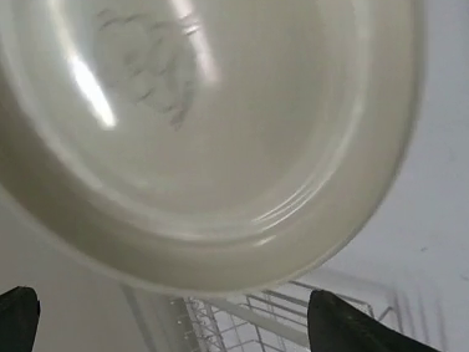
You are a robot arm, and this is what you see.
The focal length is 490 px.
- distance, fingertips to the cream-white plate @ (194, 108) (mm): 78
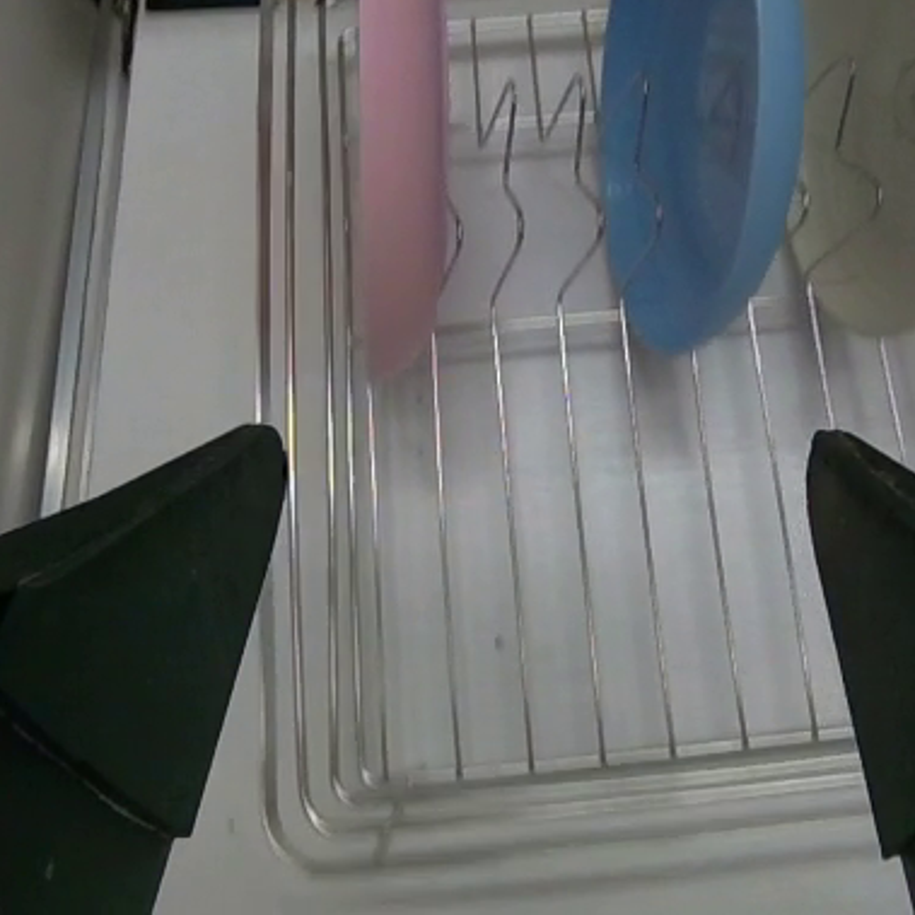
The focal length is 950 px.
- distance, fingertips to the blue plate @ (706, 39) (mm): 249
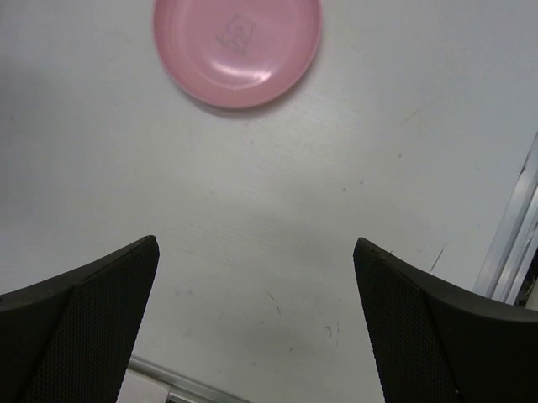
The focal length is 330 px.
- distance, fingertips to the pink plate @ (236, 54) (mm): 330
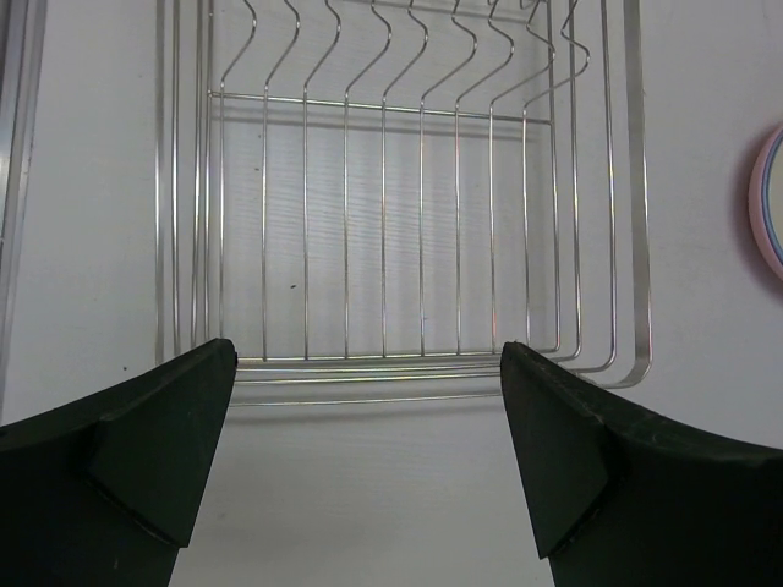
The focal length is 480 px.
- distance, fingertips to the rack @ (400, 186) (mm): 272
